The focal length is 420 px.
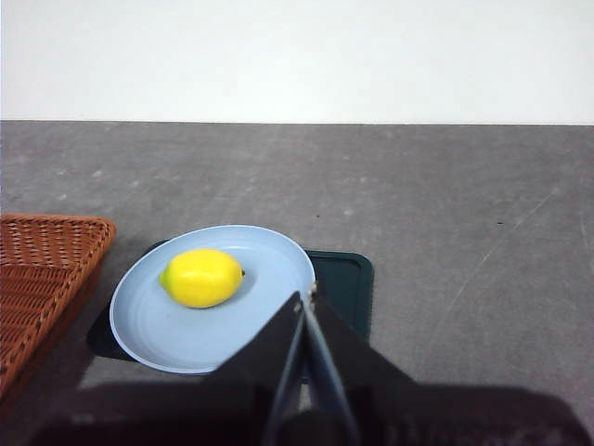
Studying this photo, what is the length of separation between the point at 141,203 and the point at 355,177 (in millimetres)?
314

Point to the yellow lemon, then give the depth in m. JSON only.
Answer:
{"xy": [202, 278], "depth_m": 0.392}

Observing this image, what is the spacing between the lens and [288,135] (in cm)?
75.6

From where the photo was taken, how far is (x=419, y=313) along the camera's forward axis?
416mm

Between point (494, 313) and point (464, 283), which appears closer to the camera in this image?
point (494, 313)

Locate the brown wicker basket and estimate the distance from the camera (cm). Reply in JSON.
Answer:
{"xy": [38, 270], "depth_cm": 47.4}

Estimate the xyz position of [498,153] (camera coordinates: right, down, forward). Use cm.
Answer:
(30.4, -10.6, 65.8)

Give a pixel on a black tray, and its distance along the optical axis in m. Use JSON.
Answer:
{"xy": [348, 278], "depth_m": 0.453}

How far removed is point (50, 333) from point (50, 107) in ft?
2.103

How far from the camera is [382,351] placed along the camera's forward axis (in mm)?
383

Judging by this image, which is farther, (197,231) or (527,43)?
(527,43)

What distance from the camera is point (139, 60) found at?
76.8 centimetres

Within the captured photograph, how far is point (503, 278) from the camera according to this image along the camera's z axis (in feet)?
1.468

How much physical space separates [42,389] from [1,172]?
48.3 cm

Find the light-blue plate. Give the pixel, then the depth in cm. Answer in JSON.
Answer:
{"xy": [278, 261], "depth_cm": 46.3}

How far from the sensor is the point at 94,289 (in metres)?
0.450

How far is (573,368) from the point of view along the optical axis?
35.8 centimetres

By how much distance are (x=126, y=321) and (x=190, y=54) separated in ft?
1.735

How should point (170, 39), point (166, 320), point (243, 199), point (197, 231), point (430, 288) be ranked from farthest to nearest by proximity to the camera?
point (170, 39)
point (243, 199)
point (197, 231)
point (430, 288)
point (166, 320)

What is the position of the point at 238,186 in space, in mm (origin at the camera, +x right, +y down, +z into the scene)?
(-98, -53, 624)

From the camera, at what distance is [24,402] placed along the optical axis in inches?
14.13
